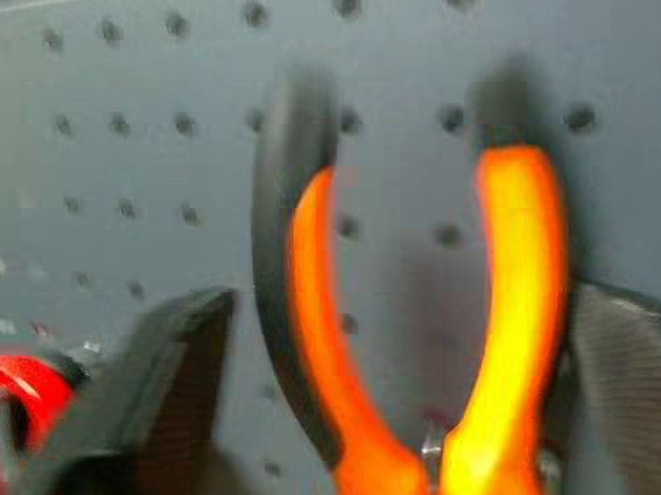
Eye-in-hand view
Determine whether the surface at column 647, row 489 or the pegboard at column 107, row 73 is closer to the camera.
the surface at column 647, row 489
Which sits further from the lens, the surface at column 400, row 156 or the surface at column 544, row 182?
the surface at column 400, row 156
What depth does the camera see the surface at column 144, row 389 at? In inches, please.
about 2.6 inches
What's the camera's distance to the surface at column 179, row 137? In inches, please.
about 5.7 inches
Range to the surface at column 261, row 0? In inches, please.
about 5.1 inches
